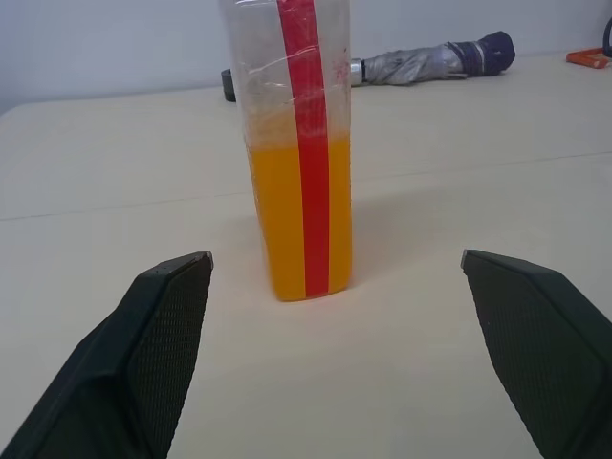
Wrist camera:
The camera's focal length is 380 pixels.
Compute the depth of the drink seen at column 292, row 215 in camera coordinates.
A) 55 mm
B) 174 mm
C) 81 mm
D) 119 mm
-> B
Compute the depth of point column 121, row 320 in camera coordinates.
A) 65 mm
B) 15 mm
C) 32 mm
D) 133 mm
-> A
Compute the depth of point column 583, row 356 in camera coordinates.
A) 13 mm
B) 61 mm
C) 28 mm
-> B
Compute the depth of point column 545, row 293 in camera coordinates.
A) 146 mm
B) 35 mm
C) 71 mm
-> C
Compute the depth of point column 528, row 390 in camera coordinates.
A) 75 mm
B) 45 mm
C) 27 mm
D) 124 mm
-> A
